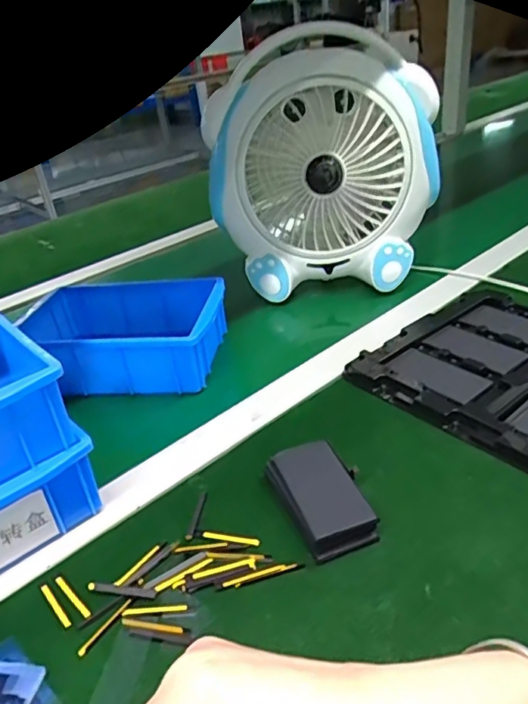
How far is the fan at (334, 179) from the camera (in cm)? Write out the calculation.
Endpoints: (286, 27), (284, 300)
True size ≈ 31.8 cm
Size in pixels = √((286 - 284)² + (300 - 27)²) = 273 px
Focal length ≈ 560 px
Depth = focal length · true size / size in pixels = 560 · 31.8 / 273 = 65.2 cm
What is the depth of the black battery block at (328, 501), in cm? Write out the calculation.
Endpoints: (291, 447), (351, 551)
True size ≈ 8.2 cm
Size in pixels = √((351 - 291)² + (551 - 447)²) = 120 px
Depth = focal length · true size / size in pixels = 560 · 8.2 / 120 = 38.3 cm
